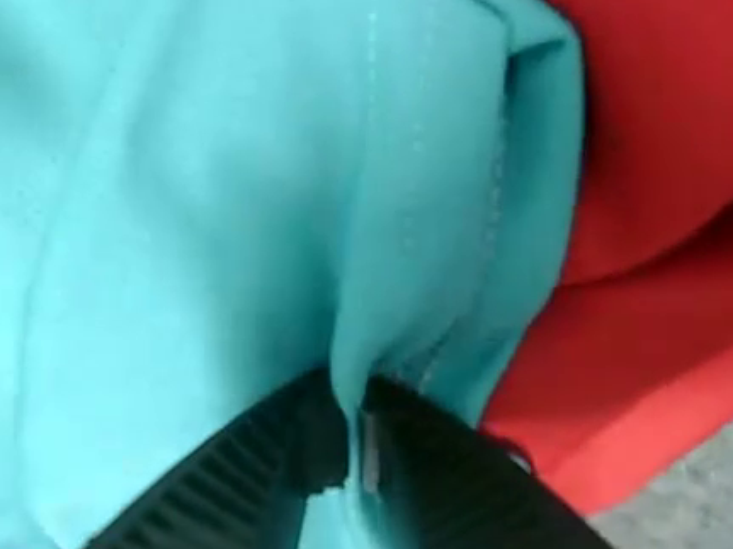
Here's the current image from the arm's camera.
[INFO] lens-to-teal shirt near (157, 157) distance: 3.9 in
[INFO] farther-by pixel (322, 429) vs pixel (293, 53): 0.9 in
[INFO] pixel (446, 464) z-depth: 4.1 in
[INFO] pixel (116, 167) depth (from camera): 3.9 in
